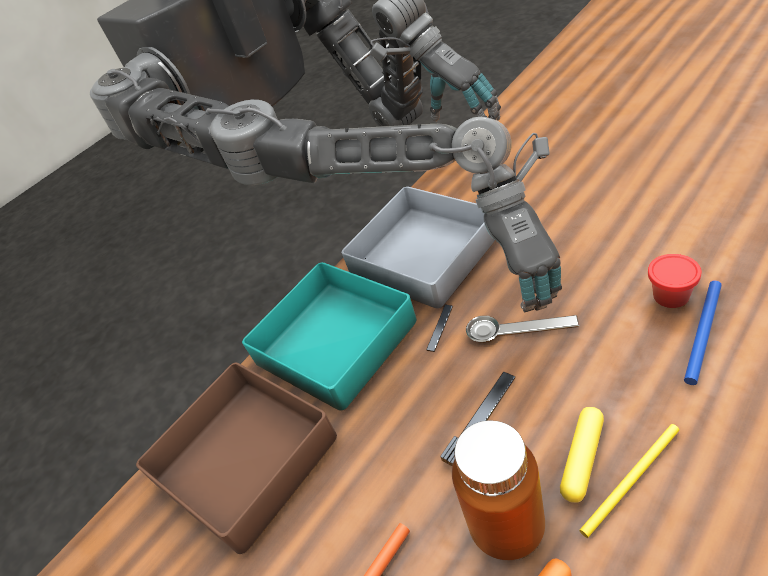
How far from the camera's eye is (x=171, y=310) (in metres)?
2.394

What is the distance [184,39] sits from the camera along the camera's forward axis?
1100 millimetres

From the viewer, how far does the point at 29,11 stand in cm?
321.8

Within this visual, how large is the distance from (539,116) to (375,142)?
2.050ft

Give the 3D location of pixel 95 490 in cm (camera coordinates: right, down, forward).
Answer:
(-89.1, 62.5, 187.3)

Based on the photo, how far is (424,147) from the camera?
2.620ft

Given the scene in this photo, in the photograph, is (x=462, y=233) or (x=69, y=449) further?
(x=69, y=449)

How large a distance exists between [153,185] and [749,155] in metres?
2.787

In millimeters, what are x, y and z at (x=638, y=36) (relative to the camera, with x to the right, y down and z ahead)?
(606, -599, 1445)

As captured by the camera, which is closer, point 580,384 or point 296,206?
point 580,384

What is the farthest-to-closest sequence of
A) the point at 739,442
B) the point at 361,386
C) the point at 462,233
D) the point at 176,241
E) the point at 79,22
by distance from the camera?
the point at 79,22, the point at 176,241, the point at 462,233, the point at 361,386, the point at 739,442

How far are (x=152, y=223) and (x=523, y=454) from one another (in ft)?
8.679

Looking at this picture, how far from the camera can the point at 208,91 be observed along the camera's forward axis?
1170 millimetres

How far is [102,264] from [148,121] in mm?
1979

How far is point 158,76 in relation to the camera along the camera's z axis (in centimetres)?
108.4

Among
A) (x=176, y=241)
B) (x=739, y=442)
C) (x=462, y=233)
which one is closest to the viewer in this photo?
(x=739, y=442)

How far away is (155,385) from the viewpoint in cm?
212.7

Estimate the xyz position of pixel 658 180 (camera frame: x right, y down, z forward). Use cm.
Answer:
(48.7, -19.1, 107.5)

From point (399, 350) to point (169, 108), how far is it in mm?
540

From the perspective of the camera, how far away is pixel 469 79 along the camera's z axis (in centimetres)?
106.5

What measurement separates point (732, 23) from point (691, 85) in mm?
277

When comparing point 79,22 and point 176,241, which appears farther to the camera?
point 79,22

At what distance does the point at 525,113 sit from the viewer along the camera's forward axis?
4.363 ft
